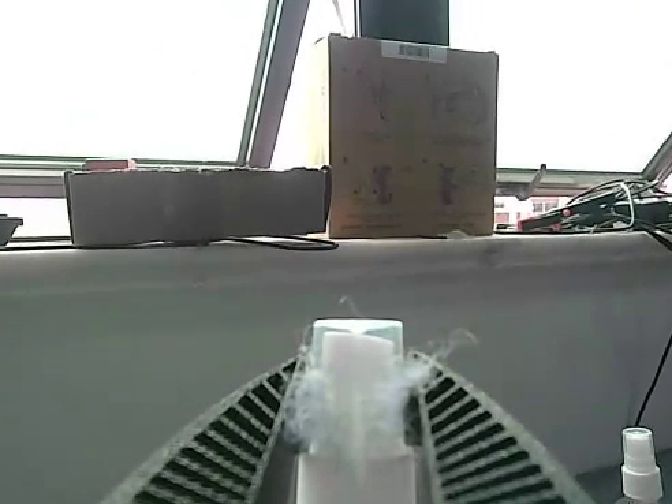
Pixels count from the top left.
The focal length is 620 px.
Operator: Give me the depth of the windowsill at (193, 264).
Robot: 46.0 cm.
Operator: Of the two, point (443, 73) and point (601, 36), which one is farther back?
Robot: Point (601, 36).
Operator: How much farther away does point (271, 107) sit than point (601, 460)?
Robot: 34.5 cm.
